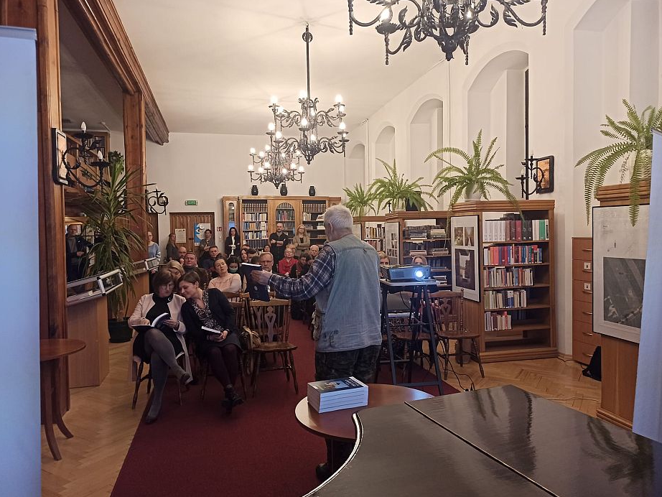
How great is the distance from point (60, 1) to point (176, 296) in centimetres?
337

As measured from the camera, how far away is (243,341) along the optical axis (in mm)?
4971

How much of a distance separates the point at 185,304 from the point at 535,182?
4810 millimetres

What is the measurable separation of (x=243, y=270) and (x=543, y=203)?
177 inches

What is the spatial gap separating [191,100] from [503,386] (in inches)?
398

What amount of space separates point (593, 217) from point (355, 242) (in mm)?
2259

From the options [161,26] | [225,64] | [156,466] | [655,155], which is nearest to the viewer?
[655,155]

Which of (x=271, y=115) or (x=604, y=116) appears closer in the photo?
(x=604, y=116)

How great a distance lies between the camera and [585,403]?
4480 mm

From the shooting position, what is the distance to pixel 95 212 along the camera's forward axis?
6.31m

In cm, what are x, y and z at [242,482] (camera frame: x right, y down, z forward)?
(-56, 148, 311)

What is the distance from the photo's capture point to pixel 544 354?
6.16 meters

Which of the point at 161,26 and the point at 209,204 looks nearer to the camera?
the point at 161,26

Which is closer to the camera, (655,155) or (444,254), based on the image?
(655,155)

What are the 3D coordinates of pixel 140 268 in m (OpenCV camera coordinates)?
(-3.19, 0.33, 8.25)

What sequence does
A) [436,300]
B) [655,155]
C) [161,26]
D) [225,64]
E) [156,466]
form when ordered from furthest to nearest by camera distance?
[225,64], [161,26], [436,300], [156,466], [655,155]

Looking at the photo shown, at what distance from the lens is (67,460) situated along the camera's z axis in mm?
3486

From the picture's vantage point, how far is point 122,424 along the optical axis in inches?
165

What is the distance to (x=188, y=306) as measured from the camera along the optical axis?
15.2ft

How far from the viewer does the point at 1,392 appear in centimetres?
136

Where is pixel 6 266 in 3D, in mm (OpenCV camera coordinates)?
(-914, 52, 1390)

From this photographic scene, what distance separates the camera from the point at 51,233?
4.04m

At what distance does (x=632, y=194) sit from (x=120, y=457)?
13.7 feet
